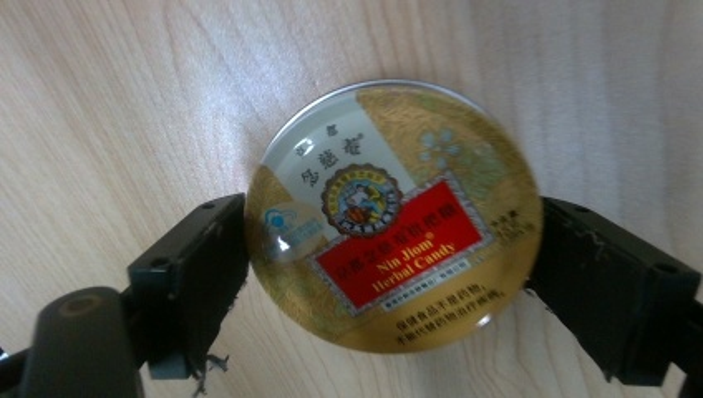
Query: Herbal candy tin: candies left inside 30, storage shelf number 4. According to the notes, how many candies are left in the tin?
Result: There are 30 candies left in the tin.
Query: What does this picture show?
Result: A round gold tin of Nin Jiom Herbal Candy sits on a light wood-grain surface between the black fingers of a gripper.
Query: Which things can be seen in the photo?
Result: A round candy tin, black gripper fingers and a light wood-grain surface are in view.
Query: Say the depth of the round tin seen at (393,218). Use a full sentence.
Result: The camera sees the round tin seen at (393,218) at a depth of 7.8 cm.
Query: Does the spot at pixel (481,269) lie farther from the camera than the spot at pixel (65,201)?
Result: no
